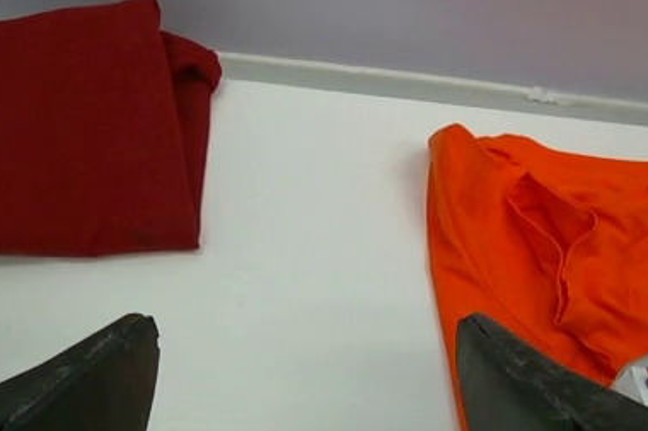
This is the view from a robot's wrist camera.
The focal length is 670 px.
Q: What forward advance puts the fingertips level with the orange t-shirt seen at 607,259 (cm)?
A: 23.1cm.
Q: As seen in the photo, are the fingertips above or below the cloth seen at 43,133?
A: Below.
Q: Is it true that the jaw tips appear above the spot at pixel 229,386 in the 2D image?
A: Yes.
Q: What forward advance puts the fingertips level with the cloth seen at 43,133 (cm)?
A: 28.9cm.
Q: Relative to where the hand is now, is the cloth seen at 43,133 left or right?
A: Left.
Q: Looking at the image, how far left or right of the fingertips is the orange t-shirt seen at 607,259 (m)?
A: 0.214m right.
